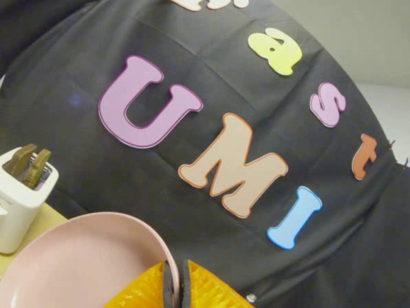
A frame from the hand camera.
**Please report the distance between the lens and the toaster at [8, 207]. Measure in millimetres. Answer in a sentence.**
From where the picture was taken, the toaster at [8, 207] is about 240 mm away.

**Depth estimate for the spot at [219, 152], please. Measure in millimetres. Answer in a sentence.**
From the viewpoint of this photo, the spot at [219, 152] is 756 mm away.

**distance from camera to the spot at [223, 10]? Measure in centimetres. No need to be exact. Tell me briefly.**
The depth of the spot at [223, 10] is 77 cm.

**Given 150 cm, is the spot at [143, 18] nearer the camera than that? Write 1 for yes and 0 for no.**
1

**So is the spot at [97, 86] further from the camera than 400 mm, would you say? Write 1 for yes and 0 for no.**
1

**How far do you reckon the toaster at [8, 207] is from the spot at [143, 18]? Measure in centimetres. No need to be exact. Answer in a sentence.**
The vector from the toaster at [8, 207] to the spot at [143, 18] has a length of 84 cm.

